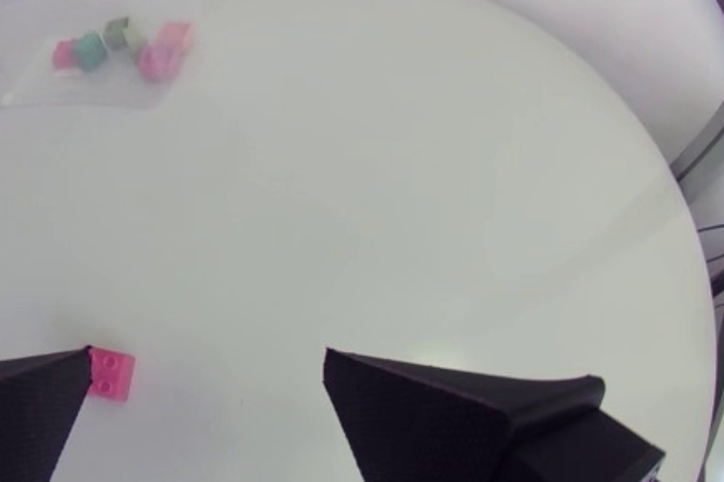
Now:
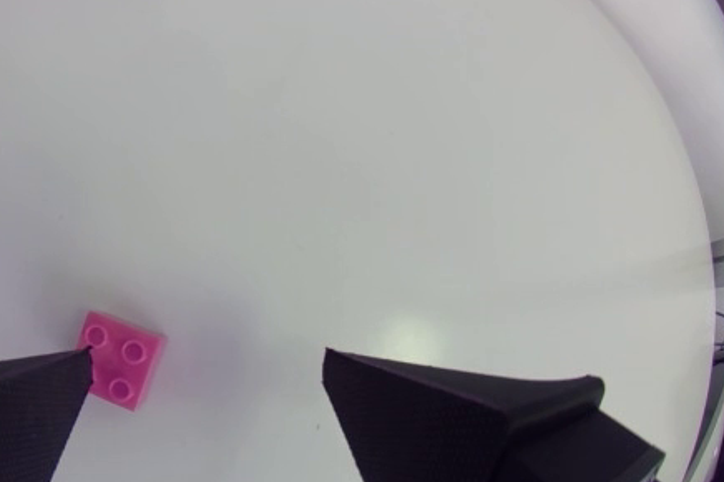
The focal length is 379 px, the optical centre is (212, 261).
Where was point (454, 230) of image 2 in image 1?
[322, 251]
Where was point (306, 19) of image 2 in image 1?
[202, 134]
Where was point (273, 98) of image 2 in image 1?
[182, 198]
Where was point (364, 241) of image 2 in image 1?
[251, 275]
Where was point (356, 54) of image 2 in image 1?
[237, 149]
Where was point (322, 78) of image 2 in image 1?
[214, 175]
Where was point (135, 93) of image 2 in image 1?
[99, 213]
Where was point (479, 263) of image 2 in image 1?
[348, 269]
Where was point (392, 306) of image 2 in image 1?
[279, 313]
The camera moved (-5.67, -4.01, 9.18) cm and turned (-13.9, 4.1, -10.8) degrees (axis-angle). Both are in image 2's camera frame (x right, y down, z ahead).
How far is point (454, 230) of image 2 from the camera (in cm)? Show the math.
In image 1: (322, 251)
Lens distortion: too large to triangulate
Depth by eye ≈ 16.1 cm
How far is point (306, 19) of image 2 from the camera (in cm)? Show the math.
In image 1: (202, 134)
Lens distortion: too large to triangulate
Depth by eye ≈ 18.3 cm
